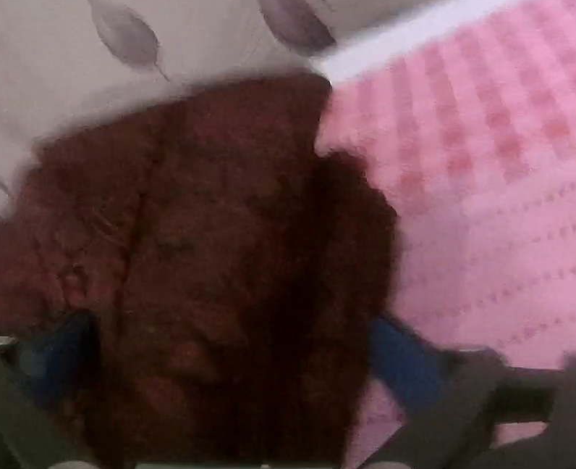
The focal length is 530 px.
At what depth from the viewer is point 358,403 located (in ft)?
0.611

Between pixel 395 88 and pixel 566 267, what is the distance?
18.9cm

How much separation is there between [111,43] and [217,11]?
11.0 centimetres

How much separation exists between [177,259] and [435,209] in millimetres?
131

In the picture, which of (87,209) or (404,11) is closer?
(87,209)

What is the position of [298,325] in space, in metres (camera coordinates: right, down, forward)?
(0.004, 0.029, 0.171)

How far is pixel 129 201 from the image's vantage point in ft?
0.566

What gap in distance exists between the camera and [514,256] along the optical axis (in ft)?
0.639

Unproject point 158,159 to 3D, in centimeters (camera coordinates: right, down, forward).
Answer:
(-4.4, -2.6, 18.0)

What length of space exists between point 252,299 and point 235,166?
4.4 cm

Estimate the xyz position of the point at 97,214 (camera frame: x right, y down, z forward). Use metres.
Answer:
(-0.064, -0.006, 0.174)

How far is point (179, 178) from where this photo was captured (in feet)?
0.564

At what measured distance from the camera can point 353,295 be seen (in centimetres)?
18.7

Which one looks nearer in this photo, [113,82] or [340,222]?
[340,222]

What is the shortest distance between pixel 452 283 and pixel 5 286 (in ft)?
0.538

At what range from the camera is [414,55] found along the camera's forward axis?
1.124 feet

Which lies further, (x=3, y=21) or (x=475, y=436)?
(x=3, y=21)

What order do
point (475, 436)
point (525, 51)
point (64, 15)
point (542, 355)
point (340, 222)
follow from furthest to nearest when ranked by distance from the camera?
point (64, 15) → point (525, 51) → point (340, 222) → point (542, 355) → point (475, 436)

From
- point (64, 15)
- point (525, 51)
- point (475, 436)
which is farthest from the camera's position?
point (64, 15)

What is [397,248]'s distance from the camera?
0.772 feet

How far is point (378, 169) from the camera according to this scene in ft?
0.923

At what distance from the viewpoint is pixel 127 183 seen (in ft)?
0.581
